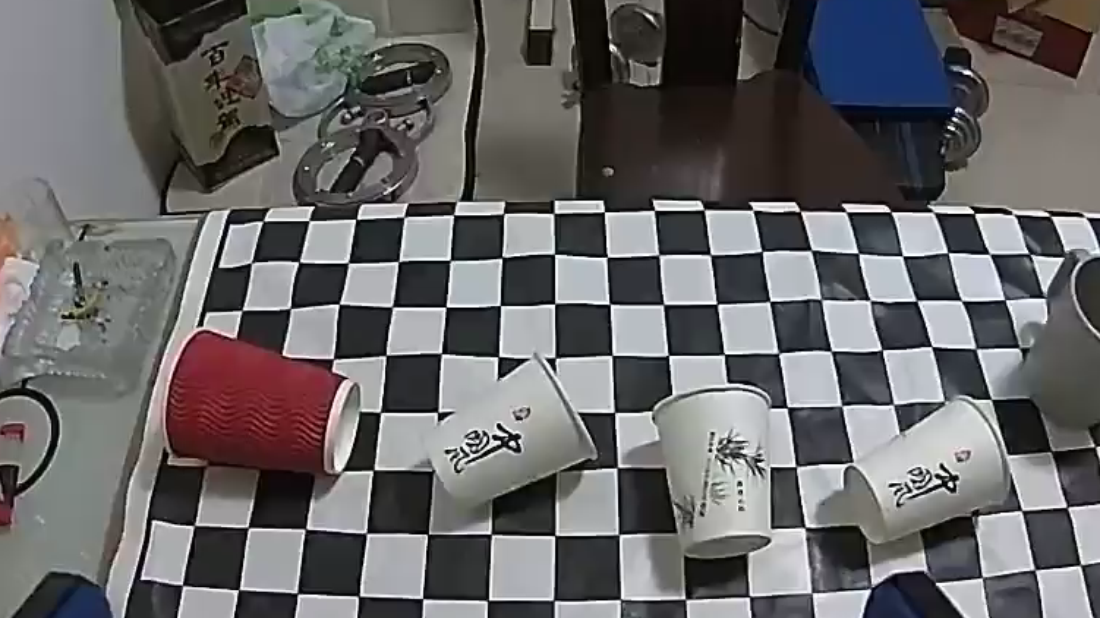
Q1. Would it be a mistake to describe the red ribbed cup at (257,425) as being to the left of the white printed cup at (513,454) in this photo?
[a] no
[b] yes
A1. [a]

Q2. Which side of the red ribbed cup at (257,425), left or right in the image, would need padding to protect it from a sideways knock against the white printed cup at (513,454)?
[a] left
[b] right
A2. [b]

